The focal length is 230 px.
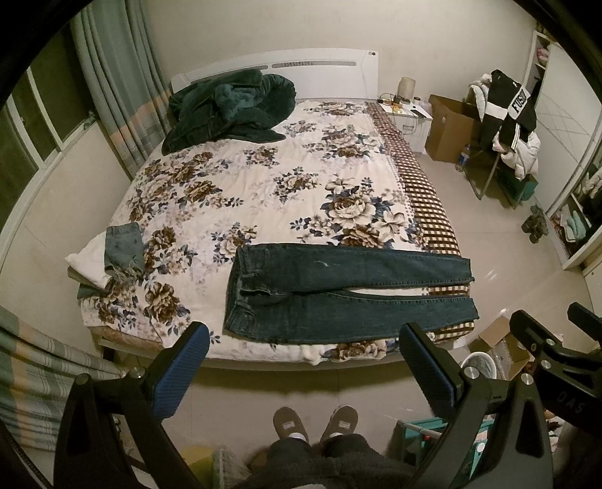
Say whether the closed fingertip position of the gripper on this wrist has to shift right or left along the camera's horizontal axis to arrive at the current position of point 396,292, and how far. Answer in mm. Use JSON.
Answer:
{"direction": "right", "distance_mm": 318}

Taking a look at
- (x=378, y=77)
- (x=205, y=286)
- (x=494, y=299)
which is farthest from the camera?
(x=378, y=77)

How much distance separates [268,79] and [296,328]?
5.567ft

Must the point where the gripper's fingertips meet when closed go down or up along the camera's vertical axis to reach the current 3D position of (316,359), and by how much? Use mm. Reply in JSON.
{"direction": "down", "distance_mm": 288}

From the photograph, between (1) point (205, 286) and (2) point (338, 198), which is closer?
(1) point (205, 286)

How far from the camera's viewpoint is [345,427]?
841 millimetres

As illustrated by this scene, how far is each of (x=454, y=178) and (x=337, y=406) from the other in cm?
209.3

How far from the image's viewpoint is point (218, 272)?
31.43 inches

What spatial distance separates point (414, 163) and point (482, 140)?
1012 mm

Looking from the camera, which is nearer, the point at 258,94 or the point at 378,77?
the point at 258,94

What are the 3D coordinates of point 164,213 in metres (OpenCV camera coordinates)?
(-0.678, -0.207, 0.966)

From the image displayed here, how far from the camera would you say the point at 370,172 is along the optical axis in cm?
103.5

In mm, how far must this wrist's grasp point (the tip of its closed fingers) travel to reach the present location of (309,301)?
623

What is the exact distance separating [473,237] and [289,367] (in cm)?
160.5

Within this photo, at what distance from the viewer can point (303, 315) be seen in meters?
0.721

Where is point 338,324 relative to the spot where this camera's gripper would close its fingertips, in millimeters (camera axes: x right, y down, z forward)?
(109, 181, 574)

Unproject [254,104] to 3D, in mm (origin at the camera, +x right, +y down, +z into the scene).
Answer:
(-333, -1013, 1277)

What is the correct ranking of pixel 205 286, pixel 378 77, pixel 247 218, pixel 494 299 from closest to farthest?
pixel 205 286 < pixel 247 218 < pixel 494 299 < pixel 378 77

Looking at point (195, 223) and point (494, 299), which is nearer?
point (195, 223)

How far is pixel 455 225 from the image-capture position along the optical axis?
149.4 cm

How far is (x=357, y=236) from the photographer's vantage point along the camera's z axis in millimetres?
845

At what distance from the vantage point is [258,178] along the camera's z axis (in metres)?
1.044

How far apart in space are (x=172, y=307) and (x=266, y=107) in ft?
4.582

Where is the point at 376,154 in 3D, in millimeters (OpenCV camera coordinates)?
(391, -546, 1123)

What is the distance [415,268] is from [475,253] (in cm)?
103.2

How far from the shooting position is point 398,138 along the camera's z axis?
1.233 metres

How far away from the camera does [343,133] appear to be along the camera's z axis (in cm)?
125.9
